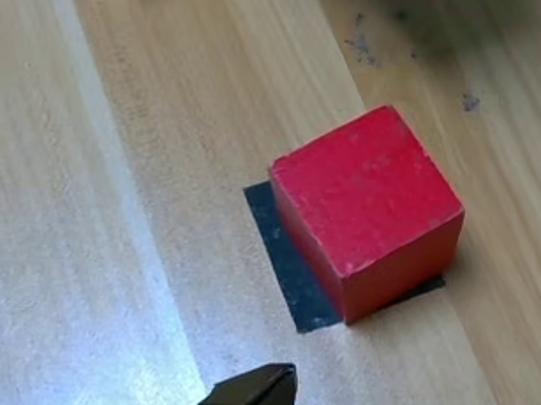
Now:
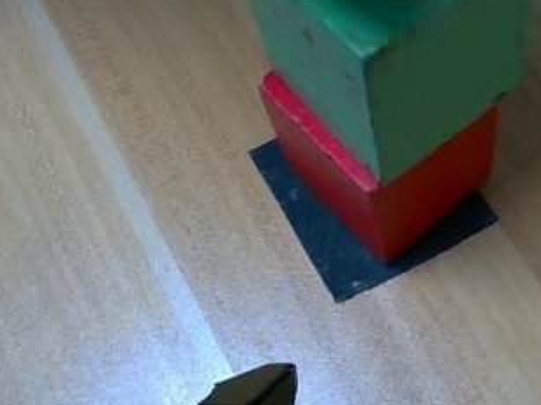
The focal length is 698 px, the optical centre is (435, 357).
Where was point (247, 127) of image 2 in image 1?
[245, 167]
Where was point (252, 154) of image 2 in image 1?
[246, 191]
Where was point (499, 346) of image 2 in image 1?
[428, 391]
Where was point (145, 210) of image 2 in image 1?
[145, 224]
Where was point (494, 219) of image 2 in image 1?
[441, 283]
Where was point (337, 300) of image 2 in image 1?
[299, 330]
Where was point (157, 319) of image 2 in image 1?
[142, 322]
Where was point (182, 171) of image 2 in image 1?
[182, 195]
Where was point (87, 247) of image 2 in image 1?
[88, 248]
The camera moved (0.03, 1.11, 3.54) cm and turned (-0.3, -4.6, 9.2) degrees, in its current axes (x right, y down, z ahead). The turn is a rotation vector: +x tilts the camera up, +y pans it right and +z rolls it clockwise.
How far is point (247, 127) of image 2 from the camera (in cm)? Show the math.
Match in image 1: (245, 167)
Lens distortion: small
Corrected for the turn = (245, 167) rotated by (0.3, 4.6, -9.2) degrees = (276, 195)
Disparity in y = 195 - 127 = 68 px
Pixels from centre = 195 - 357 = -162 px
Depth = (focal length * move down - pixels from centre * move ahead) / disparity = (698 * 1.11 - (-162) * 3.54) / 68 = (774.78 - (-573.48)) / 68 = 1348.26 / 68 = 19.8 cm
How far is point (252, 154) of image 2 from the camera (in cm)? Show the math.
Match in image 1: (246, 191)
Lens distortion: small
Corrected for the turn = (246, 191) rotated by (0.3, 4.6, -9.2) degrees = (281, 218)
Disparity in y = 218 - 154 = 64 px
Pixels from centre = 218 - 357 = -139 px
Depth = (focal length * move down - pixels from centre * move ahead) / disparity = (698 * 1.11 - (-139) * 3.54) / 64 = (774.78 - (-492.06)) / 64 = 1266.84 / 64 = 19.8 cm
